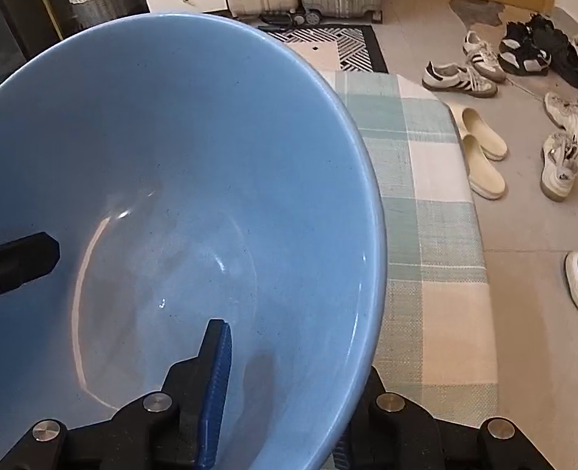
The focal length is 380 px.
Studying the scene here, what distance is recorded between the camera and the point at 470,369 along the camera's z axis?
262mm

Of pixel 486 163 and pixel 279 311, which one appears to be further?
pixel 486 163

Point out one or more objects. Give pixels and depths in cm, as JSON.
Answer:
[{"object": "tiled floor", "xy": [557, 283], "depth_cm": 82.3}]

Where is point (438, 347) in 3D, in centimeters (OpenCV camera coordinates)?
(12.3, 9.1, 27.7)

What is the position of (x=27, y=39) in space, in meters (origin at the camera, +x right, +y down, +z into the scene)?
(-1.774, -1.366, 1.810)

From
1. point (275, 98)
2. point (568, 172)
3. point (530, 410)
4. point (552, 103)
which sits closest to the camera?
point (275, 98)

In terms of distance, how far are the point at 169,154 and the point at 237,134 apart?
4.1 centimetres

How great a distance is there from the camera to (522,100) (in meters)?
1.266

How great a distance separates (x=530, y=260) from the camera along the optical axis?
34.30 inches

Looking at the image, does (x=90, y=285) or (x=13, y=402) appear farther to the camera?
(x=90, y=285)

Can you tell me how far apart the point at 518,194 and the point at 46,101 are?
1.202 meters

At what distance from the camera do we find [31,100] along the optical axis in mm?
132

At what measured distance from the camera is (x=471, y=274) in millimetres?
311

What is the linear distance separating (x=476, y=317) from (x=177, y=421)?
287mm

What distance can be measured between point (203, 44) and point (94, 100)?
0.061 metres

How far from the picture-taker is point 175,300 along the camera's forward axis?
0.521ft

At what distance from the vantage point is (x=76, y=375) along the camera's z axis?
15.0 cm

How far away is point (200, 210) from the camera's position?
0.532 ft
